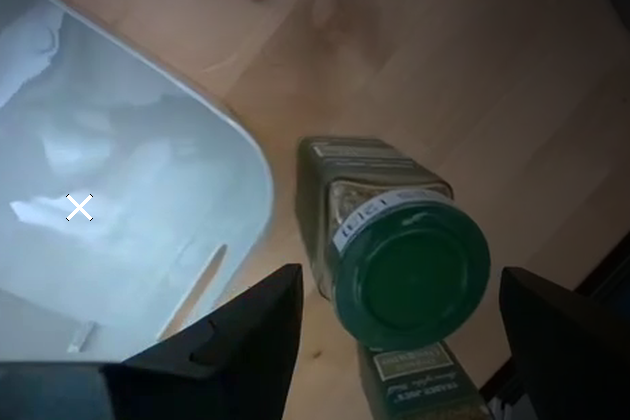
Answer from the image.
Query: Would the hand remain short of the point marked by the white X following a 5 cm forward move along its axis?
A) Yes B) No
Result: A) Yes
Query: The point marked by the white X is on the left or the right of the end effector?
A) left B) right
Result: A) left
